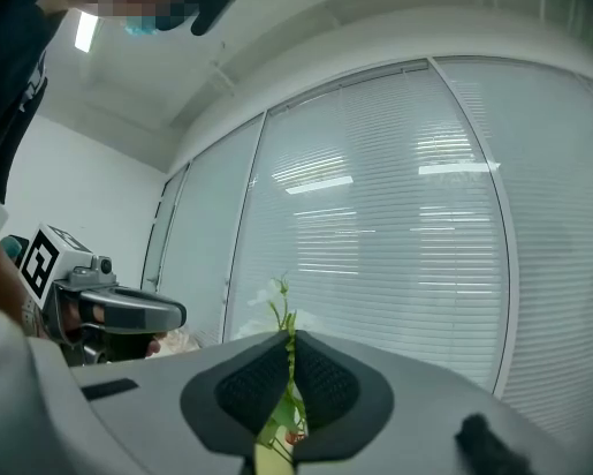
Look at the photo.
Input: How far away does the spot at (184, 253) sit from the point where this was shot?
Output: Approximately 1218 millimeters.
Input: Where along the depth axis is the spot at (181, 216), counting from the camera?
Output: 1437 millimeters, roughly.
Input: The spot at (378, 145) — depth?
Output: 657 millimeters from the camera.
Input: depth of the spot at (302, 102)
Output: 1013 millimeters from the camera.
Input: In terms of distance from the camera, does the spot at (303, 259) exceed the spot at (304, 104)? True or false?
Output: False.
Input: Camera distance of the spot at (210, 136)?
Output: The spot at (210, 136) sits about 1617 millimeters away.
